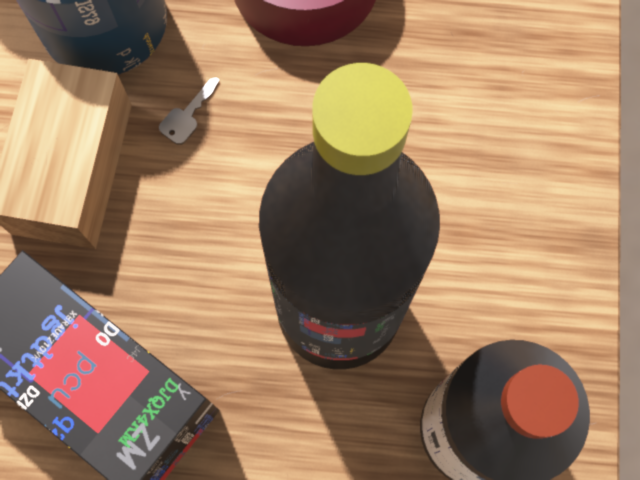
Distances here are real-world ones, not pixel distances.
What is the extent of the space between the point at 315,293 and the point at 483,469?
0.126 metres

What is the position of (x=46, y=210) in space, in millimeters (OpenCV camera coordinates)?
(-157, -17, 535)

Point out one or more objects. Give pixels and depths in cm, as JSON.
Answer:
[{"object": "block", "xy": [62, 153], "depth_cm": 54.4}, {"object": "bottle", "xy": [506, 415], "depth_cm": 39.6}]

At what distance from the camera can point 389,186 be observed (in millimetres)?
315

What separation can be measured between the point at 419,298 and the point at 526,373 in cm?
18.0

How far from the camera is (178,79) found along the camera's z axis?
1.995 ft

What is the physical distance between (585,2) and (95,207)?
0.349m

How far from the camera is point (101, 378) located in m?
0.488

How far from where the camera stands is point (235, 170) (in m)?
0.591

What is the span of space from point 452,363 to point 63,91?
0.284 meters

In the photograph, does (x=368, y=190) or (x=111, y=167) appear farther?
(x=111, y=167)

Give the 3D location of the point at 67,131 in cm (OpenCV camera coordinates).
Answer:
(-14.9, -6.4, 54.8)

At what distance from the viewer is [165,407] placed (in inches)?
19.05

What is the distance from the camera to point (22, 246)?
1.895ft

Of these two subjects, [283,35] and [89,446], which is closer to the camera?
[89,446]

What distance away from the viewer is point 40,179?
0.540 metres

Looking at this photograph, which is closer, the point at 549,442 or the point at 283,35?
the point at 549,442

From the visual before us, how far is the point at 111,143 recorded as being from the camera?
1.875 ft
